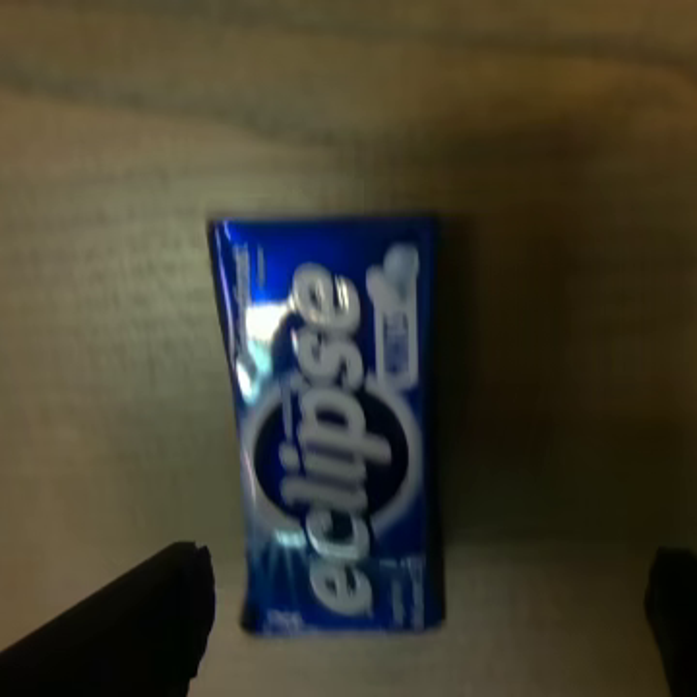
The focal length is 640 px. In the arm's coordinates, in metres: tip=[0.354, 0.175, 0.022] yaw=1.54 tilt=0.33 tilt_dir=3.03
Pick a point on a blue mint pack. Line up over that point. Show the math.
Blue mint pack: at (337, 455)
Where the gripper would land: (438, 520)
Error right in the image ≈ -0.017 m
Error up in the image ≈ 0.011 m
Image right, in the arm's axes = (cos(yaw), sin(yaw)) = (cos(1.54), sin(1.54)) = (0.031, 1.000)
Image up, in the arm's axes = (-sin(yaw), cos(yaw)) = (-1.000, 0.031)
Move = error right × image right + error up × image up = -0.017 × (0.031, 1.000) + 0.011 × (-1.000, 0.031) = (-0.012, -0.017) m
Goal = tip + move = (0.354, 0.175) + (-0.012, -0.017) = (0.342, 0.158) m
Length of the move = √((-0.012)² + (-0.017)²) = 0.021 m
Lined up to begin with (within 0.02 m)? 0.021 ≥ 0.02, so no
